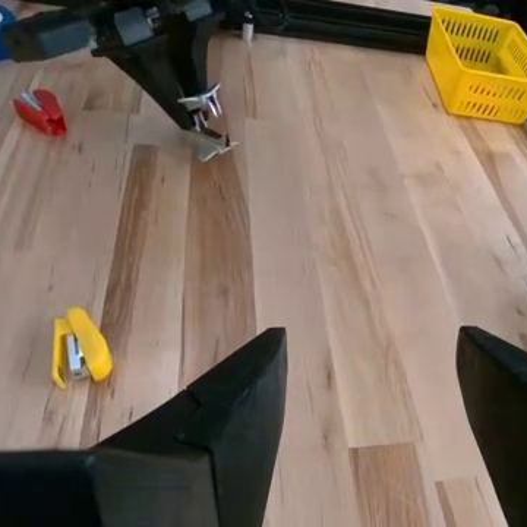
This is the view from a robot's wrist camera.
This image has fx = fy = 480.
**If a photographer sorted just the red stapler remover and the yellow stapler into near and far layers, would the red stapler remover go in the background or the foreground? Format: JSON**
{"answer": "the background"}

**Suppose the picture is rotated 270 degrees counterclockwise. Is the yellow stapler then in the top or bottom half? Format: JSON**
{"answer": "top"}

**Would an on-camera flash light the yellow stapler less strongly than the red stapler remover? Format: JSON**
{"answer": "no"}

